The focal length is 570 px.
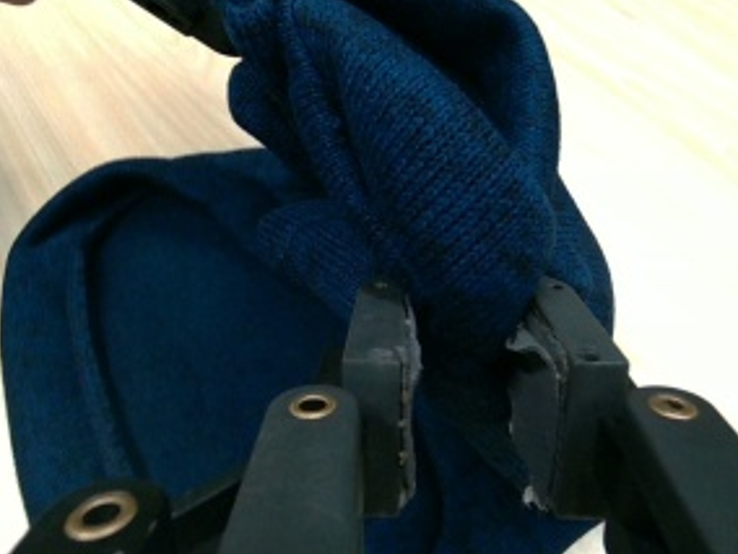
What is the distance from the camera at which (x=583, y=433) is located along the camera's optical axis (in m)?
0.075

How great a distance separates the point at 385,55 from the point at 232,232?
0.549 ft

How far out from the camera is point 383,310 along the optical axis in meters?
0.089

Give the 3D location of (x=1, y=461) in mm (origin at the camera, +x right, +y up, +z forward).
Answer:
(-129, -65, 207)

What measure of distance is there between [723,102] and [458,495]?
0.910ft

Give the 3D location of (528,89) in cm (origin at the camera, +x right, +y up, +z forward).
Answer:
(3.0, 3.6, 10.5)

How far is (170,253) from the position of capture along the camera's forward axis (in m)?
0.249

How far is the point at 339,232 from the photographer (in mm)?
127

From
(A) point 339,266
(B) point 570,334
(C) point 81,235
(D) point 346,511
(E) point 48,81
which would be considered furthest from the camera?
(E) point 48,81

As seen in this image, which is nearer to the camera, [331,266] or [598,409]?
[598,409]

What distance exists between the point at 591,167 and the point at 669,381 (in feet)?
0.389

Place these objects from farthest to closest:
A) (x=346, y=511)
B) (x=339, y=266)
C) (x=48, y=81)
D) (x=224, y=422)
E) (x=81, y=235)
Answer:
(x=48, y=81)
(x=81, y=235)
(x=224, y=422)
(x=339, y=266)
(x=346, y=511)

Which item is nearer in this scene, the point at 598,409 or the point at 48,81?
the point at 598,409

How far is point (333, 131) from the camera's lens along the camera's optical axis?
3.94 inches

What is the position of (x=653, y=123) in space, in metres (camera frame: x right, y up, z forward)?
(0.157, 0.085, 0.300)

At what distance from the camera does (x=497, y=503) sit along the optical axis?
176 millimetres

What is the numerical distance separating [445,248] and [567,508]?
0.042 m

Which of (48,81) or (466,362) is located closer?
(466,362)

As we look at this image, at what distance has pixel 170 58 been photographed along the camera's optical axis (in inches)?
13.38

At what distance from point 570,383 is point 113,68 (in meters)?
0.340

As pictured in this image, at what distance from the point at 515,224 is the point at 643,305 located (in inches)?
7.01

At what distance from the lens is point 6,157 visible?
296 mm

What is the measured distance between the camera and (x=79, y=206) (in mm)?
255
